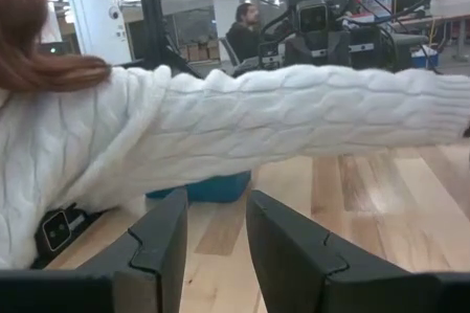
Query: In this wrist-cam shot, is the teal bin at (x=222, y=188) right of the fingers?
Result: Yes
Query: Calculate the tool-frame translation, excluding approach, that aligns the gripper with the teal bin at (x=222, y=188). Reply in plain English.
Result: Aligning the claw with the teal bin at (x=222, y=188) in the gripper's frame takes 0.043 meters right and 0.194 meters down.
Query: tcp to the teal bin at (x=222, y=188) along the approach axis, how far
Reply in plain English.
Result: Only counting the approach direction, the teal bin at (x=222, y=188) is forward of the fingertip plane by 0.369 meters.
